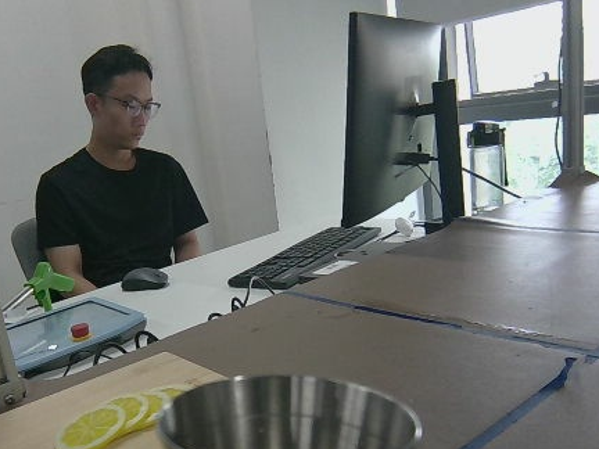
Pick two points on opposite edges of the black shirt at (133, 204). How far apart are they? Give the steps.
Physical size ≈ 48.5 cm
Edges: (38, 235), (190, 186)
Apparent size = √((190 - 38)² + (235 - 186)²) = 160 px
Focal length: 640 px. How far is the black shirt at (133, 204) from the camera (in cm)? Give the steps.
Distance from the camera = focal length · physical size / apparent size = 640 · 48.5 / 160 = 194.0 cm
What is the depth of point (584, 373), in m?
0.524
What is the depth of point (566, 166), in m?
1.306
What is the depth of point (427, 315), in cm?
70.4
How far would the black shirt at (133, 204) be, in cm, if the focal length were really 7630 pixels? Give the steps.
Distance from the camera = focal length · physical size / apparent size = 7630 · 48.5 / 160 = 2312.8 cm
